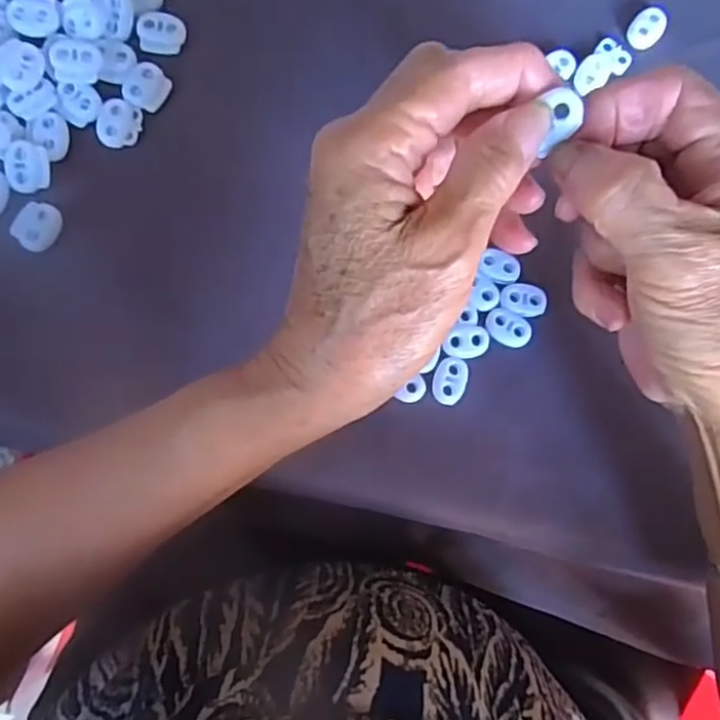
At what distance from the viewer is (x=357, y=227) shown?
7.78 inches

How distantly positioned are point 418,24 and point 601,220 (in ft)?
0.636

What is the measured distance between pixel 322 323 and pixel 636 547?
194 mm

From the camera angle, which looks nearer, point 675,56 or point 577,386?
point 577,386

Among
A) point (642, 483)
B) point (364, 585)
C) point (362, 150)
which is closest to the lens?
point (362, 150)

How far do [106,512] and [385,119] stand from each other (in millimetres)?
158

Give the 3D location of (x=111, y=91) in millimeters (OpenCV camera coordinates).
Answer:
(-115, -123, 325)

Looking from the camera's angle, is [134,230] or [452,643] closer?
[452,643]

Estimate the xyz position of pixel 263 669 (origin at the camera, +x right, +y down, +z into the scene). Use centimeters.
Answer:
(-4.3, 13.8, 27.9)

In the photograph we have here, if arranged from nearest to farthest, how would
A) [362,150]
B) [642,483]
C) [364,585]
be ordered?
[362,150] < [642,483] < [364,585]

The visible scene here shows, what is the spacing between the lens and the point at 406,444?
30.5 centimetres

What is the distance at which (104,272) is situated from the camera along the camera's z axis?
1.093ft

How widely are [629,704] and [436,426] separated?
0.734 ft

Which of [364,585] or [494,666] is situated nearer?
[494,666]

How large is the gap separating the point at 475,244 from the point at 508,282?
12.3 centimetres

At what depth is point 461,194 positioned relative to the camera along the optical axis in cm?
20.3

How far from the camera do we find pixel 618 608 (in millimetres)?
345

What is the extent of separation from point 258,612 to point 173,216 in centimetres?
20.4

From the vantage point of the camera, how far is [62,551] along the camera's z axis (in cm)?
22.7

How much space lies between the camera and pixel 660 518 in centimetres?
29.1

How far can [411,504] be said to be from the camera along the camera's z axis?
0.989 feet

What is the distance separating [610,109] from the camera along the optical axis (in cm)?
22.2

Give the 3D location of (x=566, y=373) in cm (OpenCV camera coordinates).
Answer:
(9.9, 0.7, 31.1)
